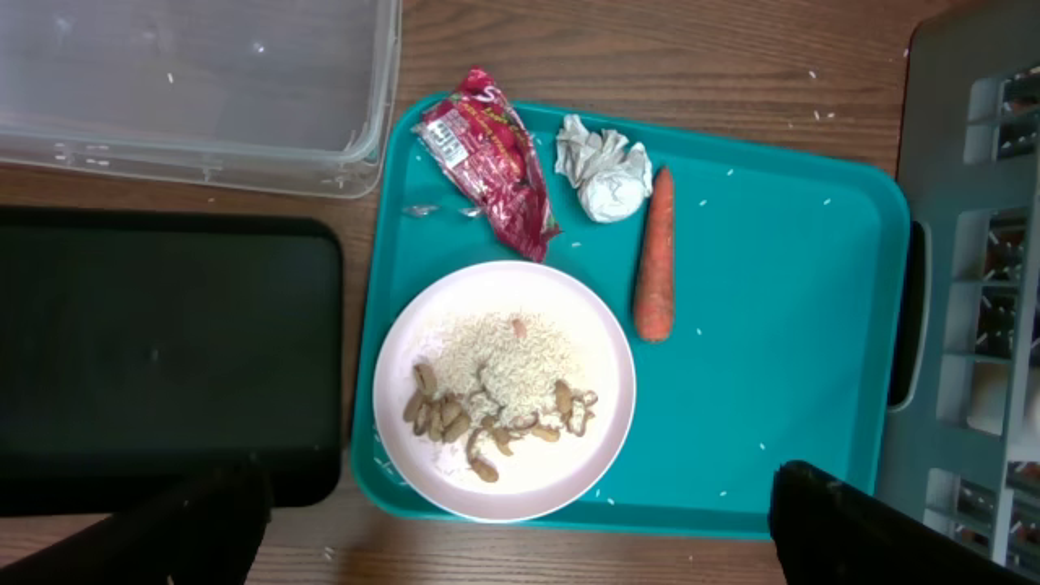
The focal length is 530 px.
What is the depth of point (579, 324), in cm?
38.7
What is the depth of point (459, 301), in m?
0.376
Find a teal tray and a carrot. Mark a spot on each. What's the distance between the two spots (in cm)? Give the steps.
Teal tray: at (780, 327), depth: about 42.2 cm
Carrot: at (654, 251), depth: about 38.6 cm
Gap across the image: about 12.6 cm
Depth gap = 42.2 - 38.6 = 3.6 cm
Straight-line distance = sqrt(gap across the image^2 + depth gap^2) = sqrt(12.6^2 + 3.6^2) = 13.1 cm
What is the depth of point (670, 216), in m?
0.391
